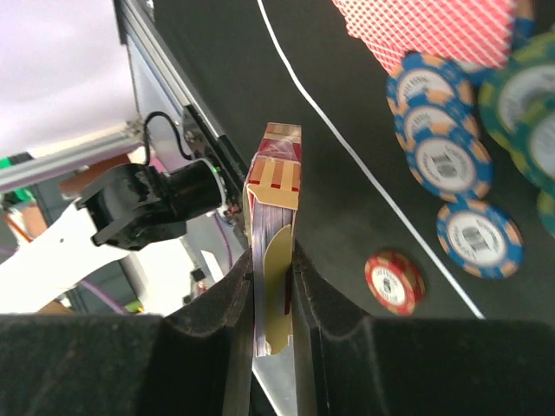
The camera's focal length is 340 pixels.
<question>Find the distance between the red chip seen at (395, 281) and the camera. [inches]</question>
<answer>Approximately 8 in.</answer>
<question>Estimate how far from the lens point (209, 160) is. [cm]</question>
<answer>Approximately 41 cm.</answer>
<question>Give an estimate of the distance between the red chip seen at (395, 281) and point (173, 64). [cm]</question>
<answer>Approximately 36 cm.</answer>
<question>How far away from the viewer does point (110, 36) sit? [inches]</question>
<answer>Approximately 21 in.</answer>
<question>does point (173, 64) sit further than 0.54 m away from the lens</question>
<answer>No.</answer>
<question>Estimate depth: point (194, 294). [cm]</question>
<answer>Approximately 96 cm.</answer>
